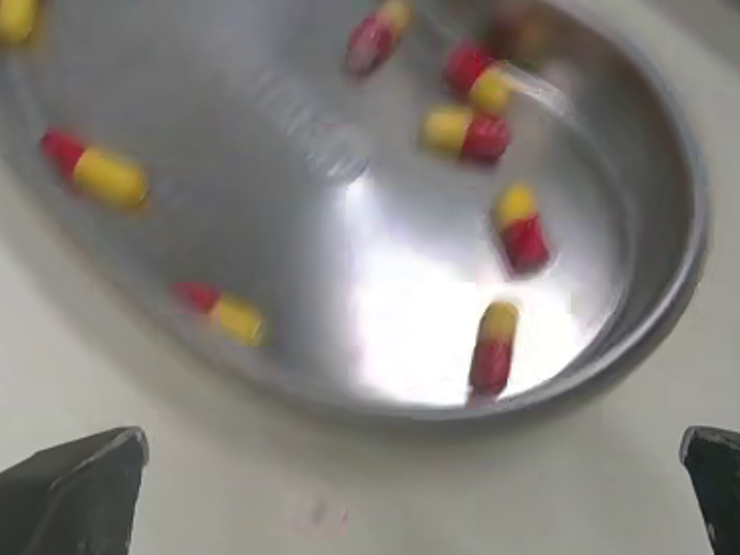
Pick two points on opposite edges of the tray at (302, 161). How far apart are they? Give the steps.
Real span ≈ 14.2 cm
Edge pixels: (8, 161), (699, 161)
Apparent span = 699 − 8 = 691 px
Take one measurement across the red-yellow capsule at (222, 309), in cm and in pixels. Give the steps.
Real span ≈ 2.0 cm
Edge pixels: (183, 283), (262, 336)
Apparent span = √((262 − 183)² + (336 − 283)²) = 95 px
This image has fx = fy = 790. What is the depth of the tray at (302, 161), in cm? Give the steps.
Distance = focal length × real span / apparent span = 790 × 14.2 / 691 = 16.2 cm
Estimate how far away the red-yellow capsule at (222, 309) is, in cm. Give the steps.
Distance = focal length × real span / apparent span = 790 × 2.0 / 95 = 16.6 cm
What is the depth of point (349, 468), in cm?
15.1
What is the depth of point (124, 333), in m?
0.16
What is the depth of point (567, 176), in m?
0.17
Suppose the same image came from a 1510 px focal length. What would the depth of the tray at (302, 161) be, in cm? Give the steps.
Distance = focal length × real span / apparent span = 1510 × 14.2 / 691 = 31.0 cm
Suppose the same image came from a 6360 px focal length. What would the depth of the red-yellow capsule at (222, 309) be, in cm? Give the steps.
Distance = focal length × real span / apparent span = 6360 × 2.0 / 95 = 133.9 cm
